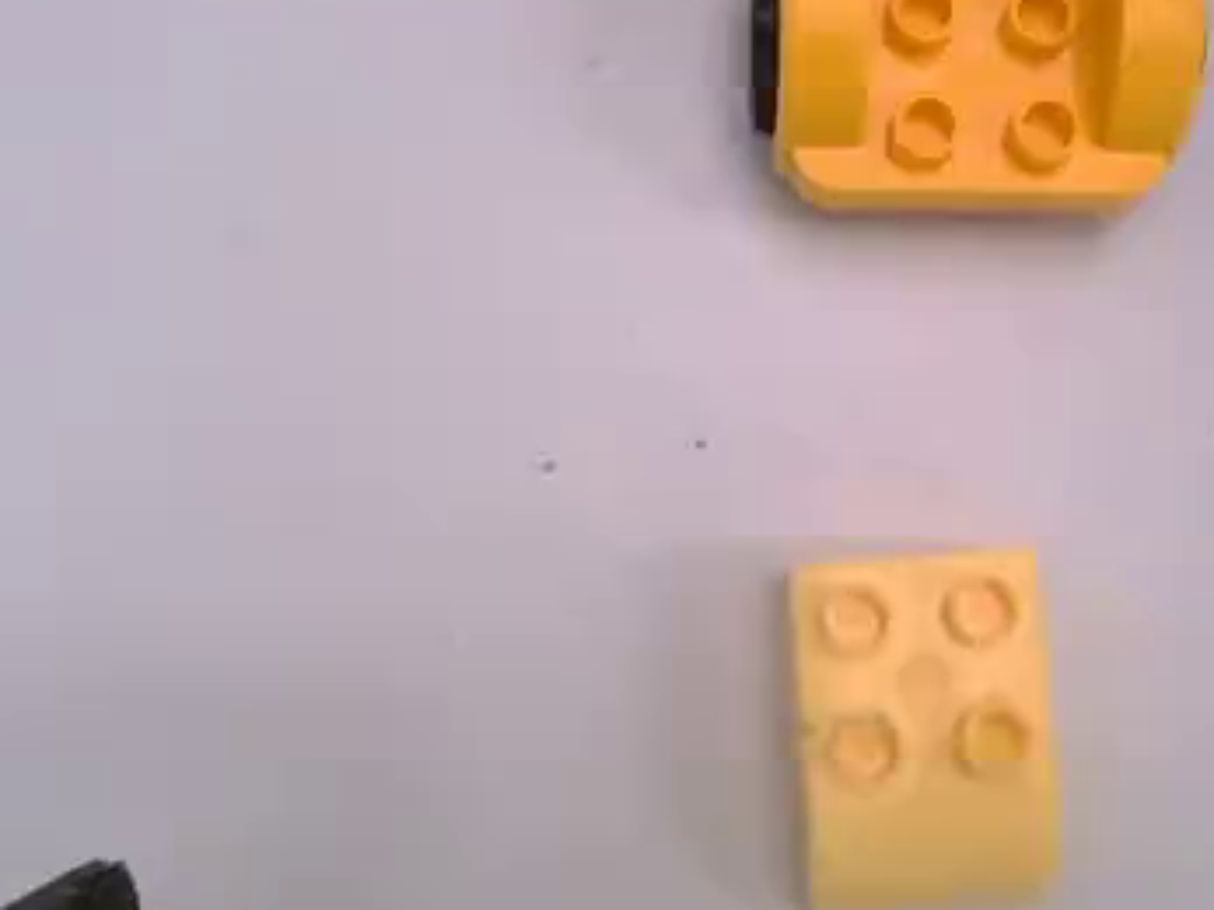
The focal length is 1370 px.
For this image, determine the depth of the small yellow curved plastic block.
about 17.2 cm
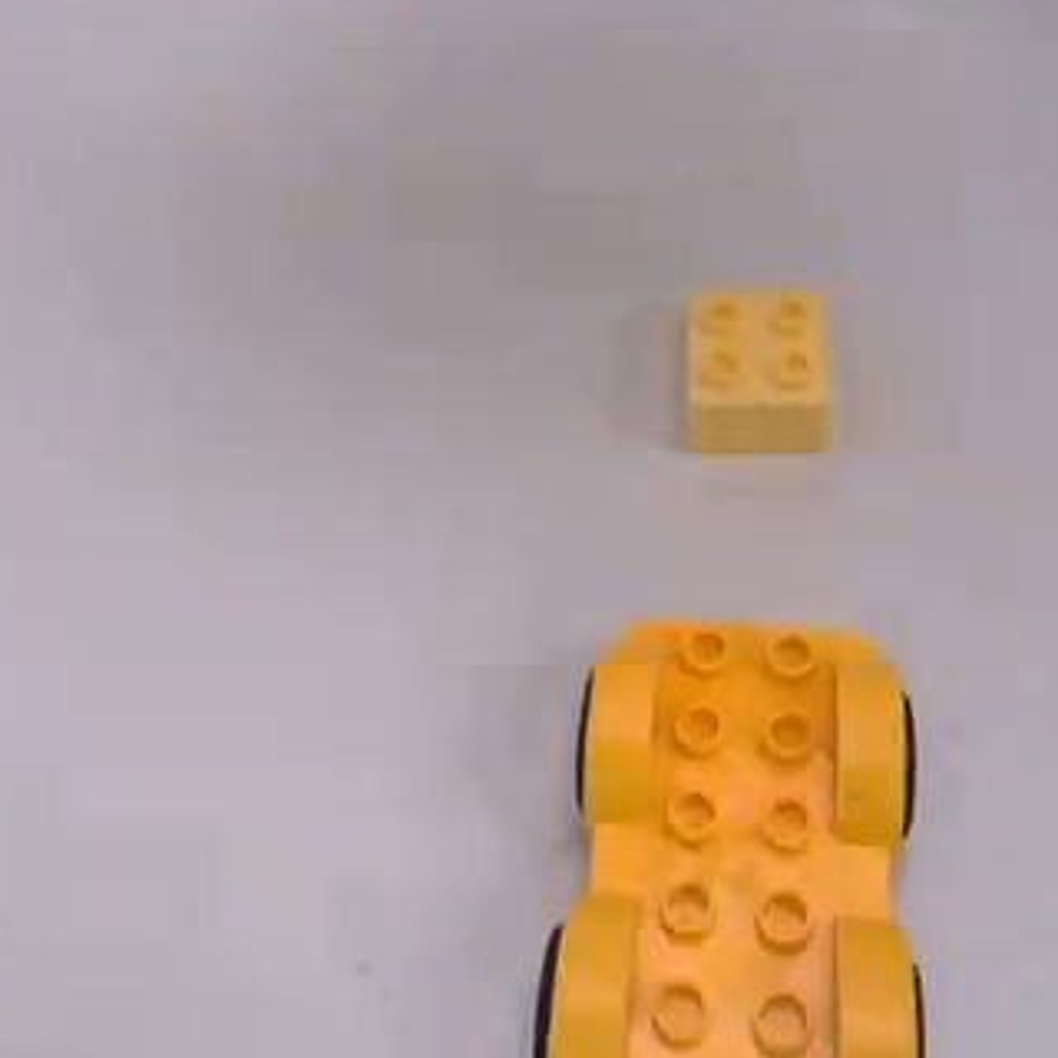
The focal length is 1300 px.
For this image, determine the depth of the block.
about 29.7 cm
